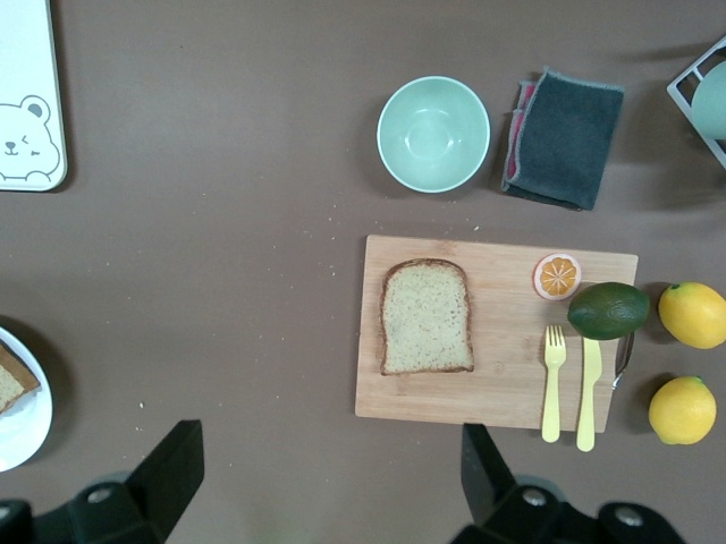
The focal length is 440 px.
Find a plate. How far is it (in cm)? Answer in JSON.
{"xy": [26, 422], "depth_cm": 57.4}
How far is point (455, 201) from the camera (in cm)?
53.0
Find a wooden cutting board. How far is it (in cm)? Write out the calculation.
Location: (503, 393)
Opposite edges: (489, 425), (501, 244)
Span in pixels = sqrt((501 - 489)**2 + (425 - 244)**2) = 181 px
True span ~ 23.7 cm
Distance from the camera = focal length * true span / span in pixels = 440 * 23.7 / 181 = 57.6 cm
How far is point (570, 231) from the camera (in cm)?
53.2
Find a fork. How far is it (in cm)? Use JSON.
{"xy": [556, 351], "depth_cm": 53.6}
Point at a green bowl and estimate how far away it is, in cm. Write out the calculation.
Location: (435, 121)
Opposite edges: (433, 76), (433, 192)
Span in pixels = 192 - 76 = 116 px
True span ~ 11.9 cm
Distance from the camera = focal length * true span / span in pixels = 440 * 11.9 / 116 = 45.1 cm
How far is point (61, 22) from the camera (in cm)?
50.2
